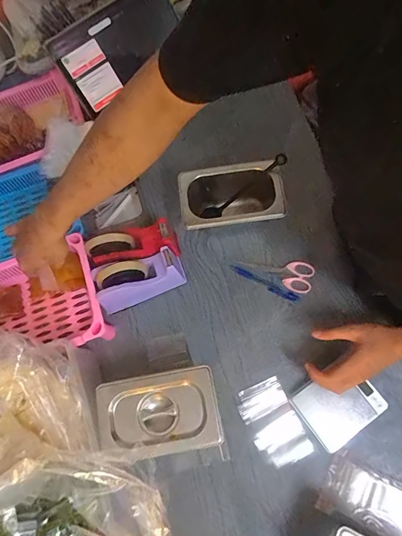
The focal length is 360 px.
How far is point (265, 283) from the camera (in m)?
0.67
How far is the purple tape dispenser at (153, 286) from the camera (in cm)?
65.3
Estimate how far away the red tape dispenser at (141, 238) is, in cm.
66.4
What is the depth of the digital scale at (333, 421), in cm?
61.0
